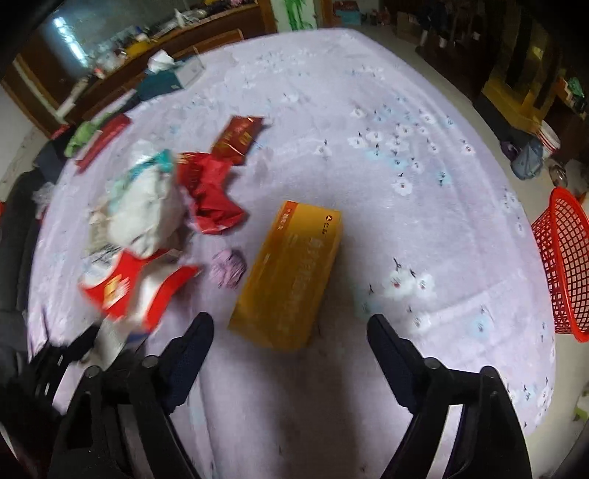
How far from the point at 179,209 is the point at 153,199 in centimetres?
2.5

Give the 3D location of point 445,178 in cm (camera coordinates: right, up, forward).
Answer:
(15.6, 7.6, 18.0)

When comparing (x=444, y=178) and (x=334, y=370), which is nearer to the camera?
(x=334, y=370)

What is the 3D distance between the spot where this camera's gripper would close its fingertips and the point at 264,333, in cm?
2.4

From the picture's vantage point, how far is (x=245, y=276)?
0.590 feet

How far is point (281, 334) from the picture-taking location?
13.7 centimetres

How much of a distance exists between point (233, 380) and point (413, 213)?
7.94 inches

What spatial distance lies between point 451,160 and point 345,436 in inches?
10.96

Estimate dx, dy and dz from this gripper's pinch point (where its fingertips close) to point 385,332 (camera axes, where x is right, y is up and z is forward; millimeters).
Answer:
(41, 2, -39)

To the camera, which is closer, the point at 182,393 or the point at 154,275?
the point at 182,393

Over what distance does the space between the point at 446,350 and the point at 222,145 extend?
27.4cm

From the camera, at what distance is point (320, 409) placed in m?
0.135

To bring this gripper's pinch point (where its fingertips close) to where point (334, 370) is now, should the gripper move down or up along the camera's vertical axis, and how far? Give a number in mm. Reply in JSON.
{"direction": "down", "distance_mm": 46}

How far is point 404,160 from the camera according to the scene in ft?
0.638

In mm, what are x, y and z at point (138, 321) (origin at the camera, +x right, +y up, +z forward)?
(-108, -48, 130)

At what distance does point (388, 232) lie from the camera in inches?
6.79

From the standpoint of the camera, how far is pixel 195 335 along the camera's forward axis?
87 millimetres

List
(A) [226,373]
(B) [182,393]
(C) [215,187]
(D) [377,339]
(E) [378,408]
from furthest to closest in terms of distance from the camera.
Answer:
(C) [215,187], (A) [226,373], (E) [378,408], (D) [377,339], (B) [182,393]

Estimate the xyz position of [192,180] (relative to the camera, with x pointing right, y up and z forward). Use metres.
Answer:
(-0.081, 0.061, 0.167)

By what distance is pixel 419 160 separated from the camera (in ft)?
0.629

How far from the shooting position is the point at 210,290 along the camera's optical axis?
0.180 m

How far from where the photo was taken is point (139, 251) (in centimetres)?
13.4

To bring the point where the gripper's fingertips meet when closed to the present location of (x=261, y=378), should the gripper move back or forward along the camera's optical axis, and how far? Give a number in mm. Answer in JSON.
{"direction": "forward", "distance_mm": 20}

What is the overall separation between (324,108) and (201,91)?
0.251 meters

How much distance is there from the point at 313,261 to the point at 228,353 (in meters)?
0.097

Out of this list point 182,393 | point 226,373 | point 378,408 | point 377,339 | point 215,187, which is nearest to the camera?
point 182,393
